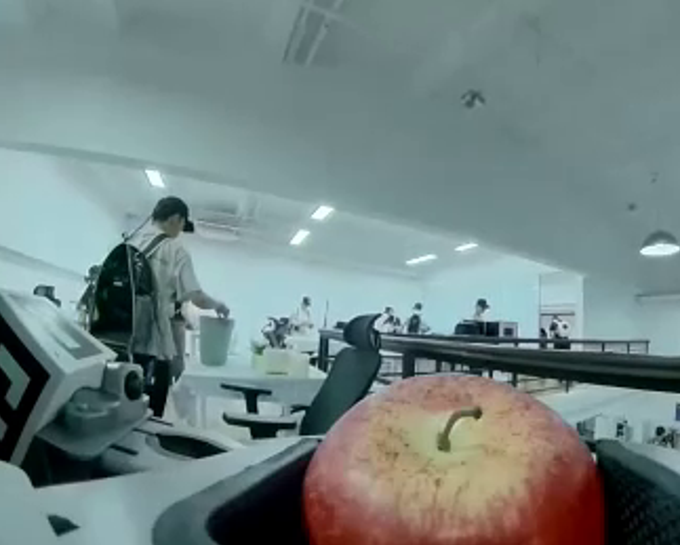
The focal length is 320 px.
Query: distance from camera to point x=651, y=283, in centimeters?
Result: Approx. 425.9cm
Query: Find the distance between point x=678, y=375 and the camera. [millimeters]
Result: Approx. 362mm
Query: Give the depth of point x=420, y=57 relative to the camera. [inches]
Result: Approx. 104.1in
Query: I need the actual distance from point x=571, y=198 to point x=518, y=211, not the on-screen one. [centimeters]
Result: Approx. 113.8cm
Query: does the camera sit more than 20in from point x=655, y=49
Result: Yep
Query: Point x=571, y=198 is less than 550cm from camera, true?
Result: Yep
